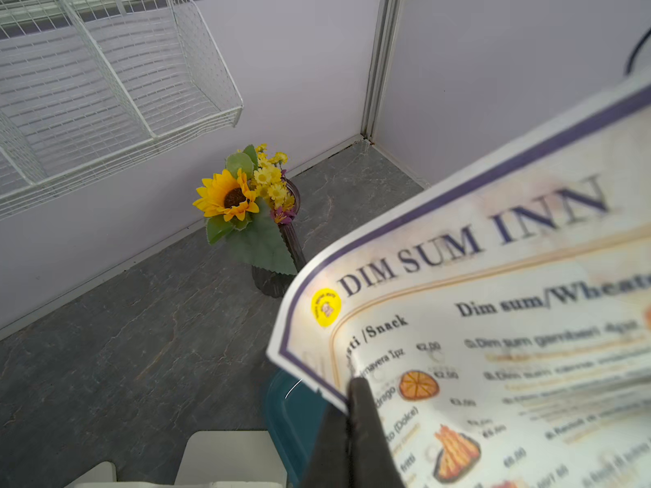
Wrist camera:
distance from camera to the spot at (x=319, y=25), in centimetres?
Somewhere near 53.7 centimetres.
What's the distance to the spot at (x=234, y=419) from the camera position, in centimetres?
Around 43.7 centimetres.
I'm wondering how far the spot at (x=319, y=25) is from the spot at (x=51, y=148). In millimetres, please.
Straight line: 478 millimetres.
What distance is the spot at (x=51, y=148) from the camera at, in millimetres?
405 millimetres or so.
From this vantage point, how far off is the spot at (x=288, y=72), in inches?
Close to 21.9 inches.
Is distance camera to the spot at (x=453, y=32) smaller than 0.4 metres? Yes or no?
no
